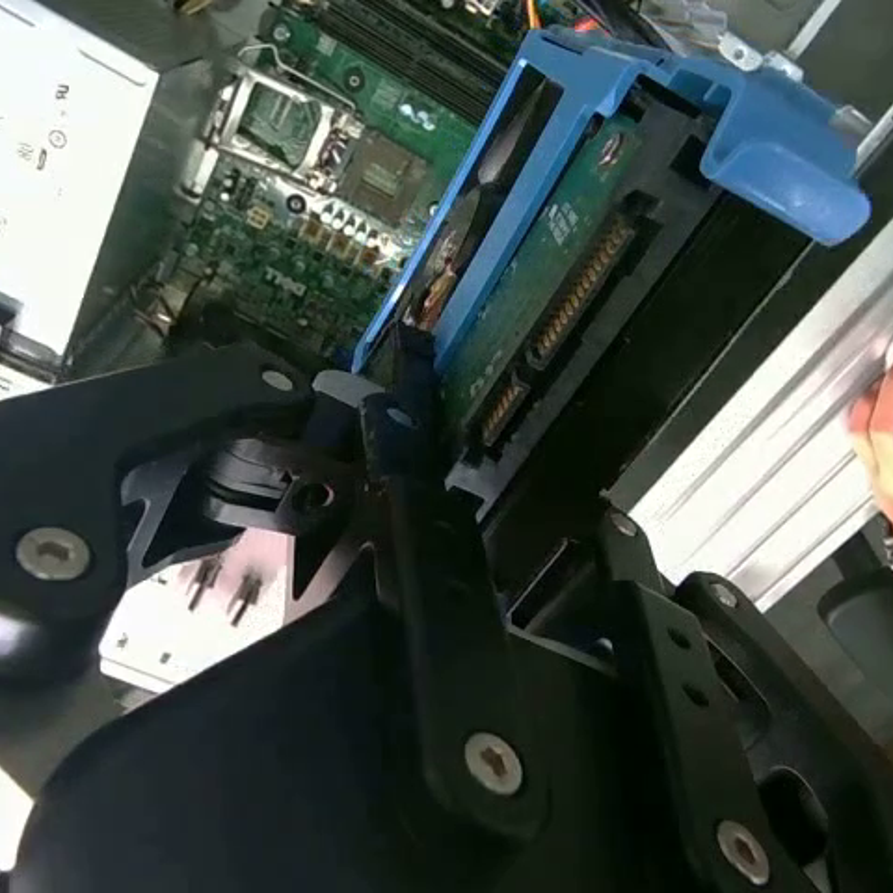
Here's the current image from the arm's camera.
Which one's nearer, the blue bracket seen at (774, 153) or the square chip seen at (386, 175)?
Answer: the blue bracket
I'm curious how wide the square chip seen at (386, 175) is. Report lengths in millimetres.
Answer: 42 millimetres
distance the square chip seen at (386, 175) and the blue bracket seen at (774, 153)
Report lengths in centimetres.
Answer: 34.8 centimetres
